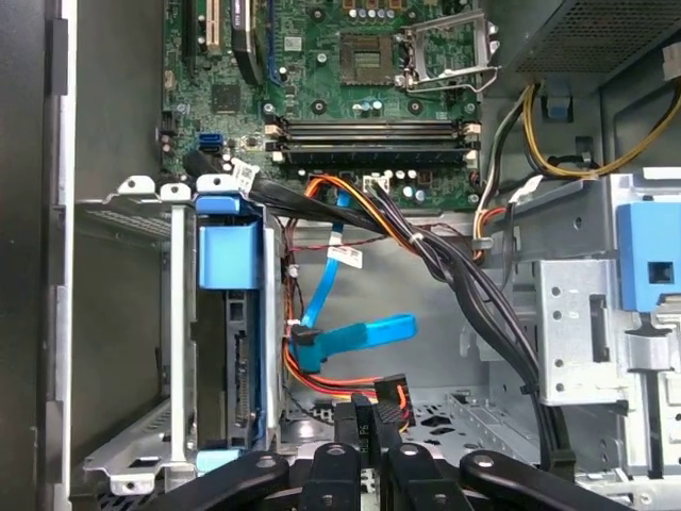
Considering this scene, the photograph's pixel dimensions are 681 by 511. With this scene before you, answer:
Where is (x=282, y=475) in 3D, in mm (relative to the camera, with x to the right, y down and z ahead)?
(-13, 52, 101)

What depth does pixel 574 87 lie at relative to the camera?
328mm

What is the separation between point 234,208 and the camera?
17.4cm

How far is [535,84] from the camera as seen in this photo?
12.60 inches

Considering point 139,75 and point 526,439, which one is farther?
point 139,75

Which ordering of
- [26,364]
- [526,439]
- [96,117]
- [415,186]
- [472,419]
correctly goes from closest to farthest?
[26,364] → [96,117] → [526,439] → [472,419] → [415,186]

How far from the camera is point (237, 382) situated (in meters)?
0.180

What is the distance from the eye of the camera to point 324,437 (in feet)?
0.816

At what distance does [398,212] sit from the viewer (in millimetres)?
271

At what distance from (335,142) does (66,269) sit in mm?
207

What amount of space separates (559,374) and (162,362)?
27.2cm

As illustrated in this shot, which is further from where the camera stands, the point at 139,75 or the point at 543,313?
the point at 139,75

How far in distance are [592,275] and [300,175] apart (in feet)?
0.688

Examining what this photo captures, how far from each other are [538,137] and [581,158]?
3.8cm

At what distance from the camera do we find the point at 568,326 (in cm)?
17.7

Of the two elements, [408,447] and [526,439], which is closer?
[408,447]

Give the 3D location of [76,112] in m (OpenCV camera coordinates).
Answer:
(-0.107, -0.060, 0.170)

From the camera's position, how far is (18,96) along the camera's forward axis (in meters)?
0.161

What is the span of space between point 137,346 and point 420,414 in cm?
20.0

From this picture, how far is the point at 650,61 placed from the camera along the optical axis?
289mm

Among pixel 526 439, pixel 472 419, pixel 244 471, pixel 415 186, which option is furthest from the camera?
pixel 415 186

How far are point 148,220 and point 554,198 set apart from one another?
0.715 ft

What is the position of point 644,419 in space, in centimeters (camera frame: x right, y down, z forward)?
(13.1, 6.8, 17.8)
